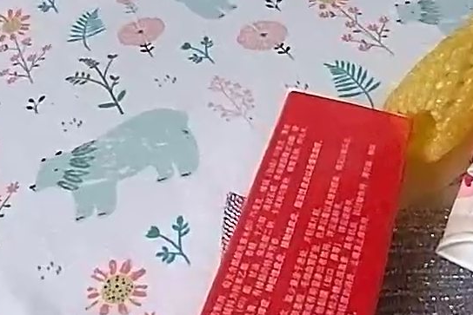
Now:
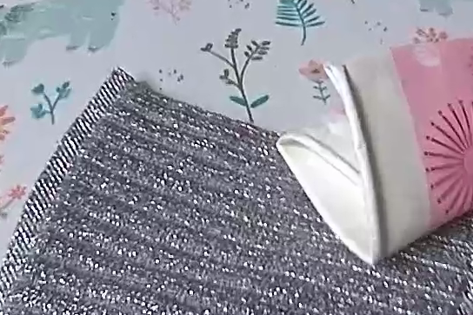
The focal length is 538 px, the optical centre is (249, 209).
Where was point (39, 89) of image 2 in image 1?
[154, 232]
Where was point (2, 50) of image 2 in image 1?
[88, 201]
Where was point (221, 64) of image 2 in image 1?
hidden
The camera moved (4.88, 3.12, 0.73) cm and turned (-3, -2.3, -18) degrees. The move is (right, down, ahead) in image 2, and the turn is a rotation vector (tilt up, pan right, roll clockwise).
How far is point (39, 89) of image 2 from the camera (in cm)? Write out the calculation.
Match in image 1: (154, 232)
Lens distortion: too large to triangulate
Depth by eye ≈ 17.4 cm
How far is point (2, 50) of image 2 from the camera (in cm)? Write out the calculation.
Match in image 1: (88, 201)
Lens distortion: too large to triangulate
Depth by eye ≈ 18.3 cm
